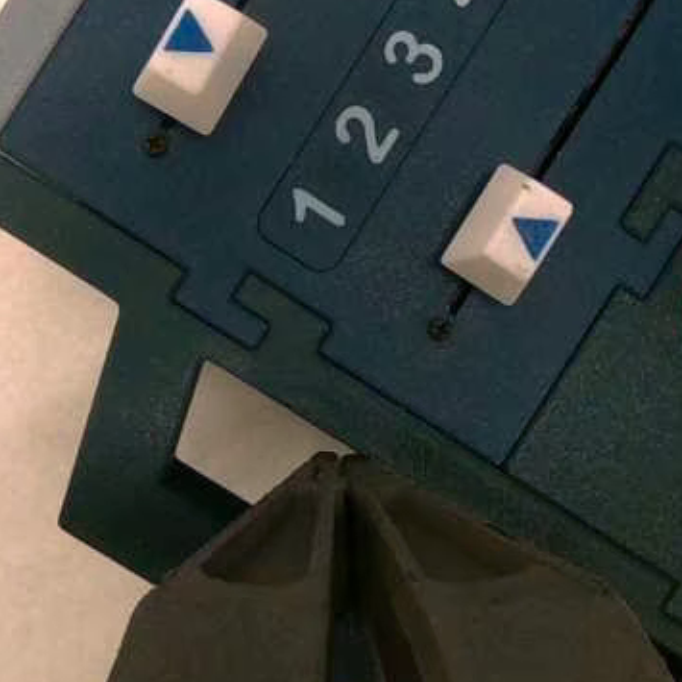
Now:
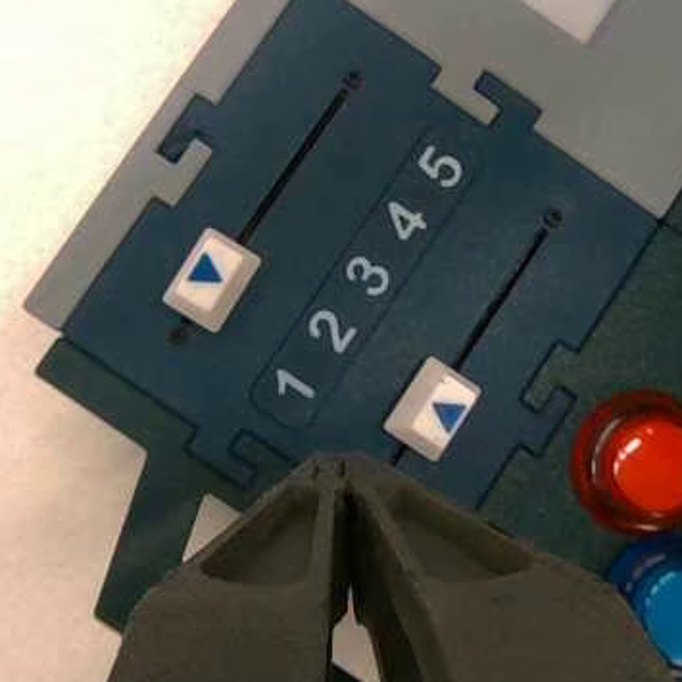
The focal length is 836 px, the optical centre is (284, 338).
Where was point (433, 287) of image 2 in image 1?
[502, 72]
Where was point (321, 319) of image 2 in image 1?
[352, 118]
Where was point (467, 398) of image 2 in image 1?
[559, 212]
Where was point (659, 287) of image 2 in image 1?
out of view
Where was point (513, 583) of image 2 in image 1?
on the gripper
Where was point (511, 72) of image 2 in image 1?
out of view
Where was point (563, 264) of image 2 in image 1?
[679, 37]
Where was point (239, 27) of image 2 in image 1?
out of view
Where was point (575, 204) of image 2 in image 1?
out of view
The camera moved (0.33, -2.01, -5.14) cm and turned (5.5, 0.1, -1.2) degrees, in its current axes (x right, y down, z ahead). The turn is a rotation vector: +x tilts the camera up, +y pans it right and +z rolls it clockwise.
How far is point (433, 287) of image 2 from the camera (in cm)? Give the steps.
Same point in image 1: (502, 72)
Lens distortion: small
With the camera's turn undone = (502, 72) rotated by (-5.5, -0.1, 1.2) degrees = (500, 163)
Shift in y = 163 - 287 = -124 px
Pixels from centre = 163 - 338 = -175 px
Depth = (focal length × move down - pixels from centre × move ahead) / shift = (836 × (-2.01) - (-175) × (-5.14)) / (-124) = (-1680.36 - 899.5) / (-124) = -2579.86 / (-124) = 20.8 cm
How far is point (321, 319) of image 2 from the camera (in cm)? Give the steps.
Same point in image 1: (352, 118)
Lens distortion: small
With the camera's turn undone = (352, 118) rotated by (-5.5, -0.1, 1.2) degrees = (353, 203)
Shift in y = 203 - 319 = -116 px
Pixels from centre = 203 - 338 = -135 px
Depth = (focal length × move down - pixels from centre × move ahead) / shift = (836 × (-2.01) - (-135) × (-5.14)) / (-116) = (-1680.36 - 693.9) / (-116) = -2374.26 / (-116) = 20.5 cm
